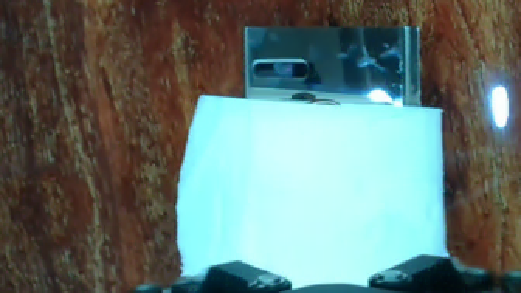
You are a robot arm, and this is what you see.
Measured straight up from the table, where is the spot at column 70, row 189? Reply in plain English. Its height is 0 centimeters.
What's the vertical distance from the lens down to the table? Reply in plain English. The camera is at 41 centimeters.
